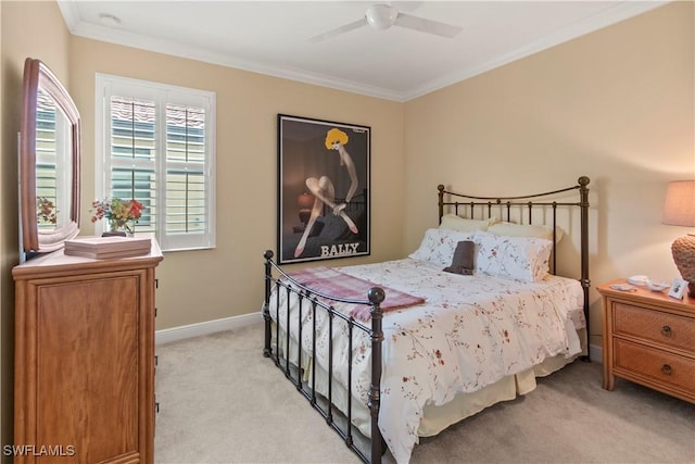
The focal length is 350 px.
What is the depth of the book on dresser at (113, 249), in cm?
150.8
